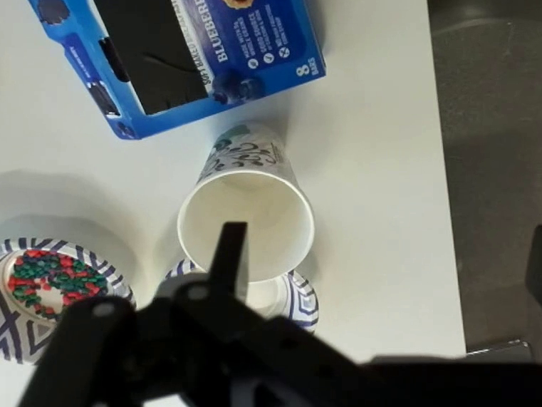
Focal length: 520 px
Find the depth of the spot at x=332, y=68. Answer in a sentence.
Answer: In this image, the depth of the spot at x=332, y=68 is roughly 40.3 cm.
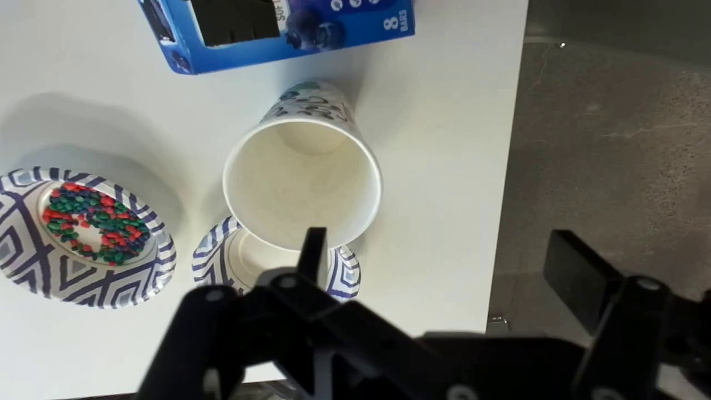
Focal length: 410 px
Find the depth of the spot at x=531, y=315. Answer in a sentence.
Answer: In this image, the depth of the spot at x=531, y=315 is roughly 162.3 cm.
